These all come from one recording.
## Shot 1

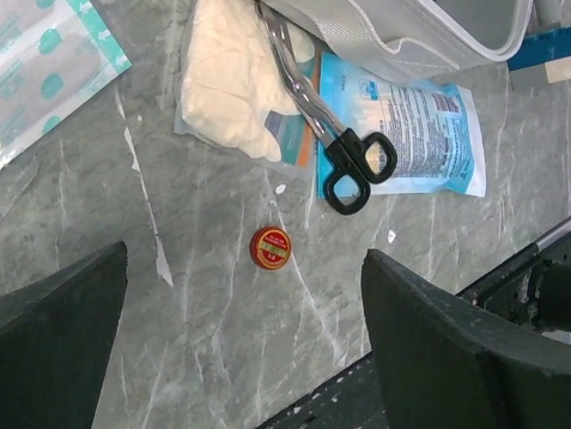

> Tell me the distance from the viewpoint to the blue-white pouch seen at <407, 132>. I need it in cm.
Approximately 34.2 cm.
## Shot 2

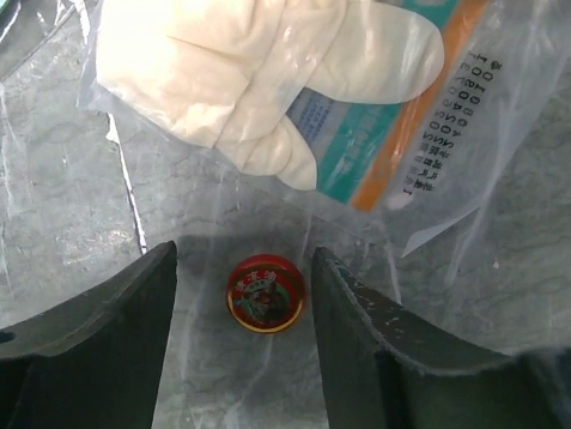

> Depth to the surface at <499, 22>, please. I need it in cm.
Approximately 13.2 cm.
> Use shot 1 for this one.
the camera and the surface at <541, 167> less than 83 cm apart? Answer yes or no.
Yes.
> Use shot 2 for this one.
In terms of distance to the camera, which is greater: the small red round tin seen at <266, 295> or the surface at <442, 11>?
The small red round tin seen at <266, 295>.
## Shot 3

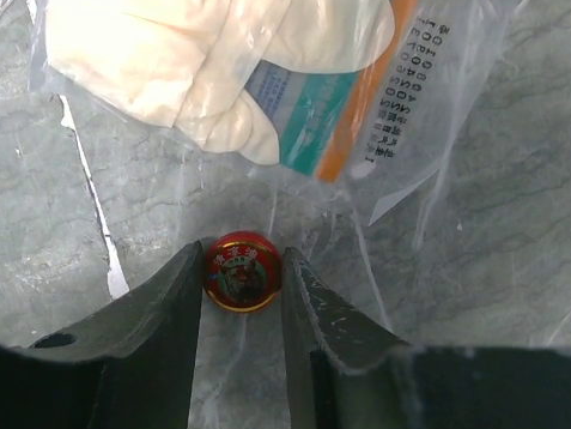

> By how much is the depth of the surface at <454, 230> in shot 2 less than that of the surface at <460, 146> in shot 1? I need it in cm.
21.9 cm.
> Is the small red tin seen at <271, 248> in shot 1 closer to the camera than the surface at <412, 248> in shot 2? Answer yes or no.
No.
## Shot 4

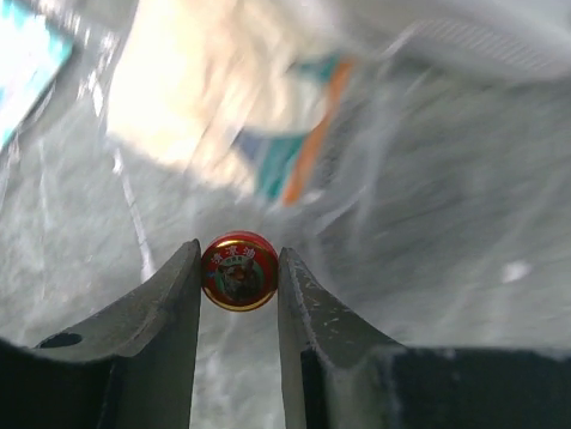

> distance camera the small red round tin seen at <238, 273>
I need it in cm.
Approximately 14.5 cm.
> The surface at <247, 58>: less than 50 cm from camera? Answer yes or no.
Yes.
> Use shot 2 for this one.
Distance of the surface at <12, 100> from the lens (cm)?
Approximately 14.3 cm.
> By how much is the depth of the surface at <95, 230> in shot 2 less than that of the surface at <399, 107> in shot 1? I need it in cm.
19.0 cm.
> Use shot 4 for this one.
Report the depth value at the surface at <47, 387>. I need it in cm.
Approximately 4.4 cm.
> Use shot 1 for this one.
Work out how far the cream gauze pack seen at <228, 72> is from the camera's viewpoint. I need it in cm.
Approximately 25.6 cm.
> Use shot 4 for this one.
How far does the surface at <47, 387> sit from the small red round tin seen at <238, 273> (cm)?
Approximately 10.1 cm.
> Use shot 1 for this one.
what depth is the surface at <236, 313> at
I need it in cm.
Approximately 27.6 cm.
